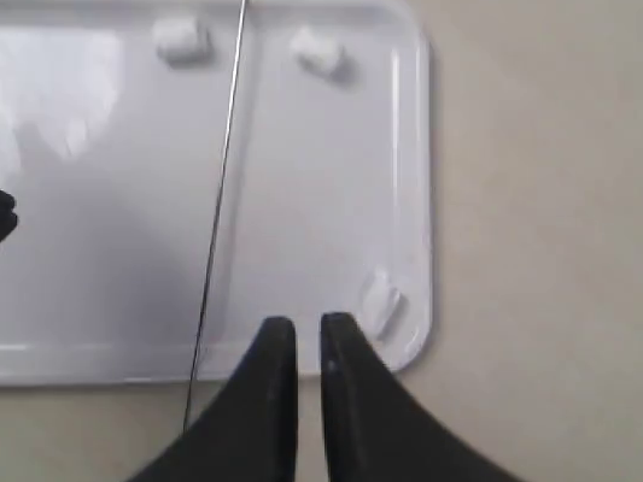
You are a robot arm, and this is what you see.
Operator: How far does the spot at x=214, y=450 lie from the point of view of this shot?
Robot: ~7.3 cm
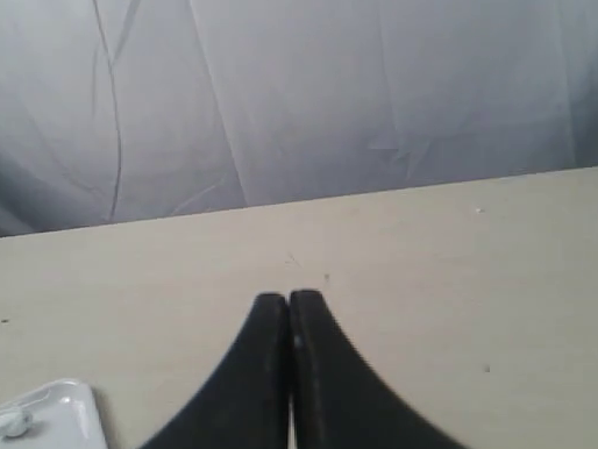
Operator: How far does the spot at x=40, y=364 lie from the point of view of this shot?
Robot: ~53.4 cm
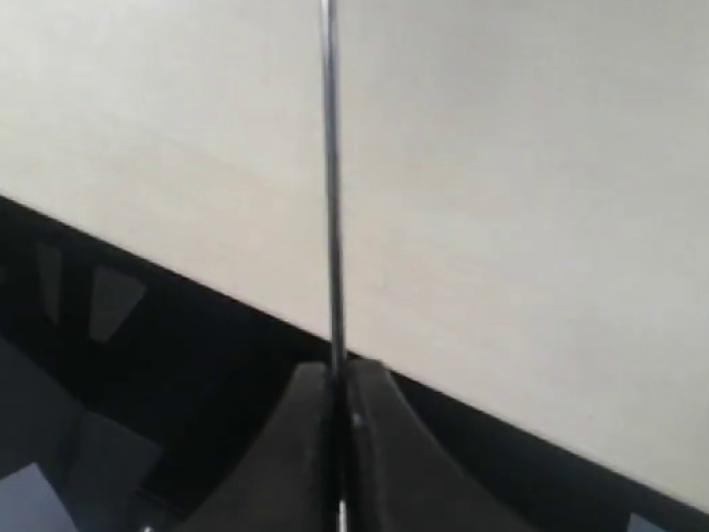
Operator: How far does the spot at x=163, y=18 lie from the point of view of this shot?
Robot: ~19.4 cm
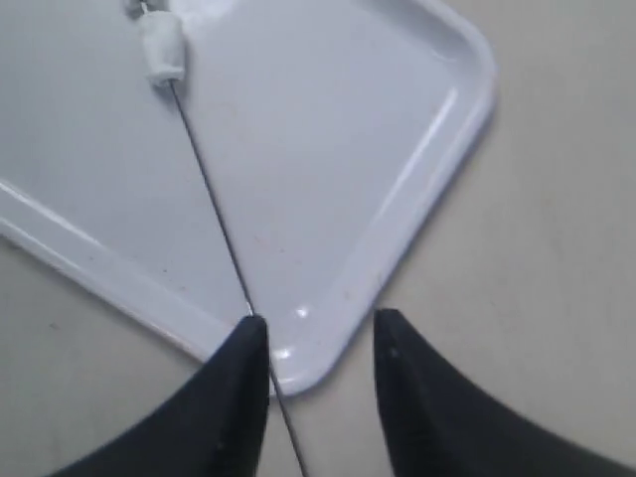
Operator: How far does the spot at x=441, y=228 lie from the point of view of this shot?
Robot: ~23.9 cm
